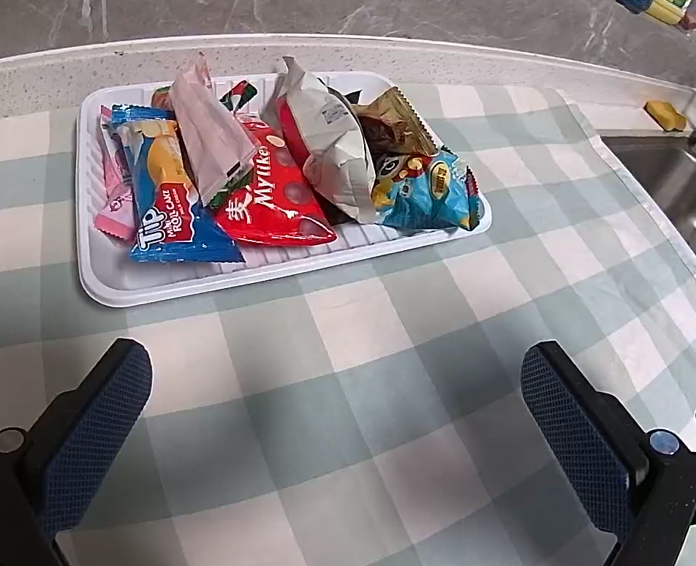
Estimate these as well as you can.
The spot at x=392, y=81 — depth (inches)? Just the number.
19.3
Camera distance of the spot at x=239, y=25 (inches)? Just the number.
15.2
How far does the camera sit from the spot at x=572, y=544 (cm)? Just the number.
24.0
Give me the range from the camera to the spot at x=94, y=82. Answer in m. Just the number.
0.355
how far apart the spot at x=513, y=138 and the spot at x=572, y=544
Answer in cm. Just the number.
47.1
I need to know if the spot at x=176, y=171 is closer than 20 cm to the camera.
No
